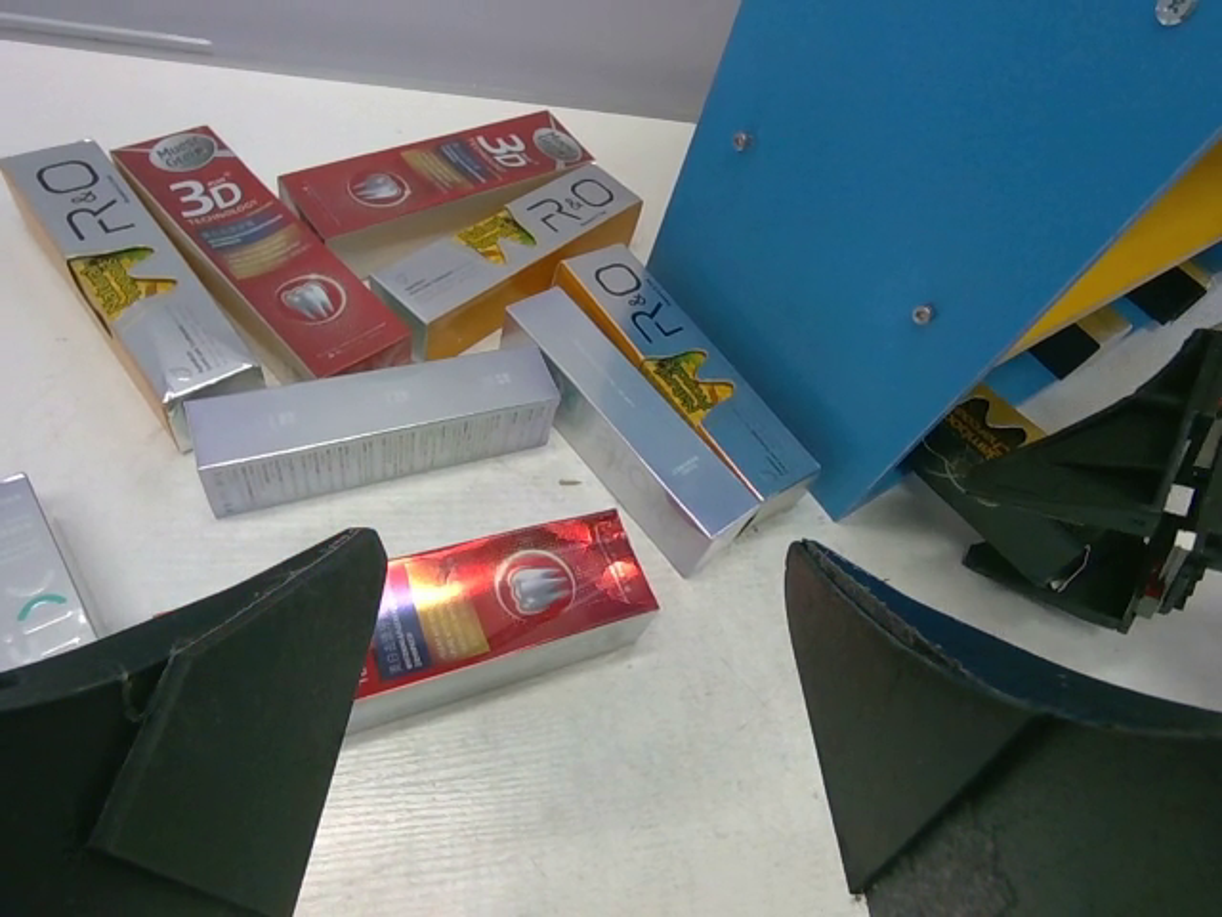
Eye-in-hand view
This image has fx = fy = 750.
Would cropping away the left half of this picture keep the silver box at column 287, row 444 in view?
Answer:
no
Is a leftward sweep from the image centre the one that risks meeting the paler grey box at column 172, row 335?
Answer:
yes
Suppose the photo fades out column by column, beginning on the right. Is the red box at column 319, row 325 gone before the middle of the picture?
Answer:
no
